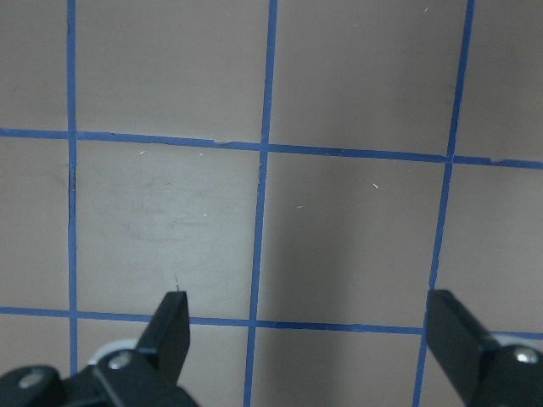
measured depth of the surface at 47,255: 51.5 centimeters
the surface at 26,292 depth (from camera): 52.2 centimeters
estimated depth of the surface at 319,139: 50.2 centimeters
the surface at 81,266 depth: 51.9 centimeters
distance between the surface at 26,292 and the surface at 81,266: 8.2 centimeters
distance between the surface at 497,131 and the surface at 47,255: 60.4 centimeters
